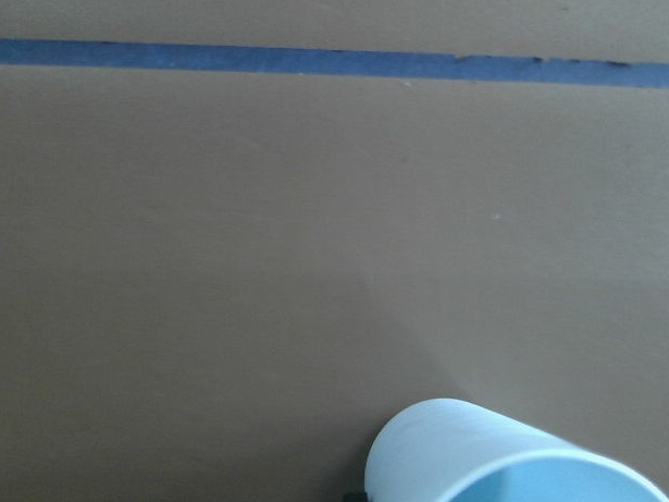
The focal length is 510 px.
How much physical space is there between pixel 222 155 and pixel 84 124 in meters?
0.054

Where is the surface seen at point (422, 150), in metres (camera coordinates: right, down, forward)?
(0.034, -0.039, 0.197)

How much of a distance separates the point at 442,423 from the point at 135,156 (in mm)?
151

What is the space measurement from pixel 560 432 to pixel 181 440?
0.477 feet

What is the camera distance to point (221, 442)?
0.631 feet

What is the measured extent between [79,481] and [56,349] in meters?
0.051

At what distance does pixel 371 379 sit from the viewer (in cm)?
19.4

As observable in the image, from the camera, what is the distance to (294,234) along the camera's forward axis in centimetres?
19.5

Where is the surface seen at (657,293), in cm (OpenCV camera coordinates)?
(12.6, 1.7, 19.7)

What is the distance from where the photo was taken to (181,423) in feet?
0.631

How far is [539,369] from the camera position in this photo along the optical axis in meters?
0.195

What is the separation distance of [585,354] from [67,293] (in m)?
0.200

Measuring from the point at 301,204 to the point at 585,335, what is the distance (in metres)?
0.121

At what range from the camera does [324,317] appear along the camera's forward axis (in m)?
0.194

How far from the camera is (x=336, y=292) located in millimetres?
195

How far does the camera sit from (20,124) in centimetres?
19.4

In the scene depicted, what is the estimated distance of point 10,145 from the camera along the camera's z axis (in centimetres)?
19.4

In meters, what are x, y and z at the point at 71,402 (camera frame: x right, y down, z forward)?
(-0.100, 0.057, 0.192)
